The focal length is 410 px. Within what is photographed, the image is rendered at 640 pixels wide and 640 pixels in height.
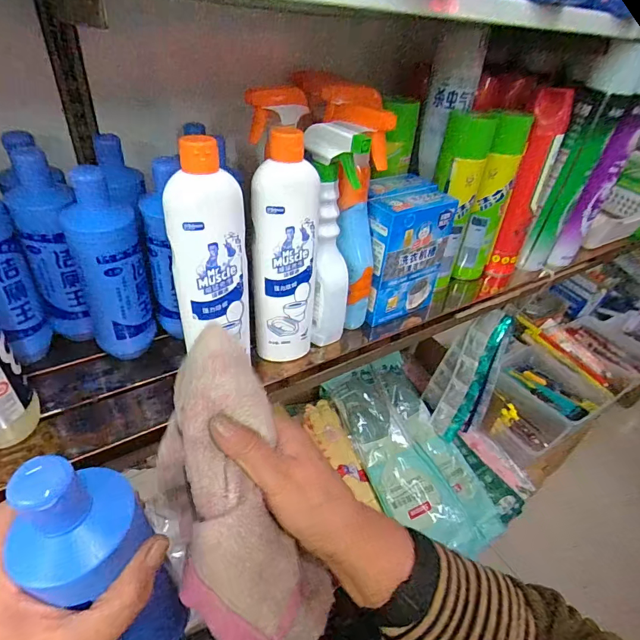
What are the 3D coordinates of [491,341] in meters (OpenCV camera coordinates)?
(0.348, 0.043, 0.840)

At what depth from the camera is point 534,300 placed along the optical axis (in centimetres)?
133.7

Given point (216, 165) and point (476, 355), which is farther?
point (476, 355)

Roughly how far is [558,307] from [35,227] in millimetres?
1394

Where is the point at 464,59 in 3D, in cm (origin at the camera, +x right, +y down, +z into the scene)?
(18.3, -33.2, 52.5)

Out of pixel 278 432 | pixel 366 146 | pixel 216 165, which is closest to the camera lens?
pixel 278 432

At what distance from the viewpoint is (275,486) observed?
280 mm

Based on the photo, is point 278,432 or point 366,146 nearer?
point 278,432

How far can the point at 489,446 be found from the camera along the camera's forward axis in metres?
1.026

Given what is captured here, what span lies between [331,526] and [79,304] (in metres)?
0.360

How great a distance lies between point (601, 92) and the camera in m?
0.556

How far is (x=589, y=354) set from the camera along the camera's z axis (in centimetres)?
129.0

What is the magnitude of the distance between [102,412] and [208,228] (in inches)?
8.89

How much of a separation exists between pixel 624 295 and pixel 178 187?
6.230 ft

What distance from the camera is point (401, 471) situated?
2.901ft

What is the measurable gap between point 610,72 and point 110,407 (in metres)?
0.737

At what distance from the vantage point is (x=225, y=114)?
57.6 centimetres

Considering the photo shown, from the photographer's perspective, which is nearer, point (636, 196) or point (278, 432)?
point (278, 432)

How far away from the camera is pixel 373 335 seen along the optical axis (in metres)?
0.571

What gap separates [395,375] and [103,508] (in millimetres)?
856

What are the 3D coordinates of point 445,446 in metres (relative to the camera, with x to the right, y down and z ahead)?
(0.286, 0.289, 0.938)

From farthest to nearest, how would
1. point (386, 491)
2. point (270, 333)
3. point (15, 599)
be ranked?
point (386, 491) → point (270, 333) → point (15, 599)

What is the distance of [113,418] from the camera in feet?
1.375
